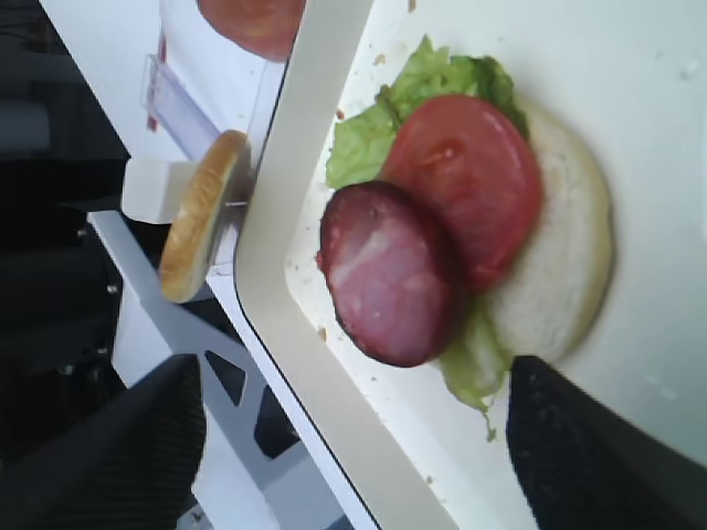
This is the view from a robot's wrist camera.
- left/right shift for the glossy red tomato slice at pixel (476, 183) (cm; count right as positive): 3.4
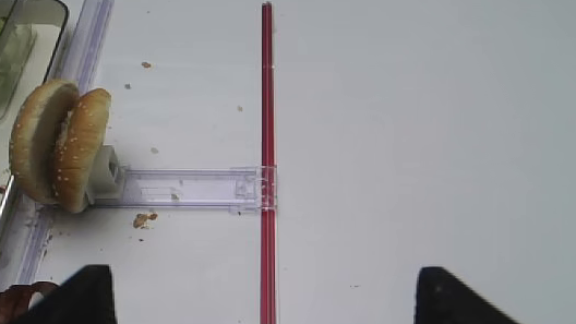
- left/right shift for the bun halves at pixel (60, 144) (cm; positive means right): -13.1
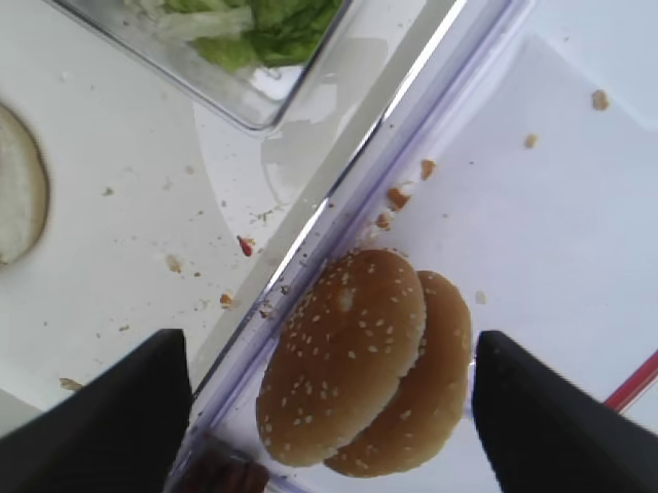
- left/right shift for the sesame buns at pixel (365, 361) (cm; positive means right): 1.1
